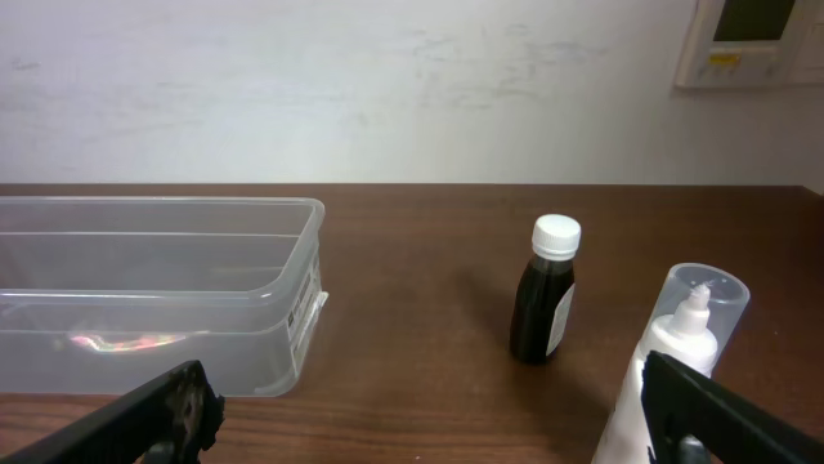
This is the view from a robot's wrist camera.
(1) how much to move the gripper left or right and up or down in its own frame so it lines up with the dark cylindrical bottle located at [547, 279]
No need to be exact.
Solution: right: 0.09 m, then down: 0.08 m
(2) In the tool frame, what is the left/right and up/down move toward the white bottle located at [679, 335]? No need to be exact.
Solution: right: 0.11 m, then down: 0.04 m
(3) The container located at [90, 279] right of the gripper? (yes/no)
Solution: no
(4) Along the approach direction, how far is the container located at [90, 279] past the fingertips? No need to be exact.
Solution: 0.26 m
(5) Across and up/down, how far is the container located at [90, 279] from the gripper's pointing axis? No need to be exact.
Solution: left: 0.30 m, then down: 0.13 m
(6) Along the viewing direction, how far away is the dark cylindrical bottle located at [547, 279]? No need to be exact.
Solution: 0.29 m
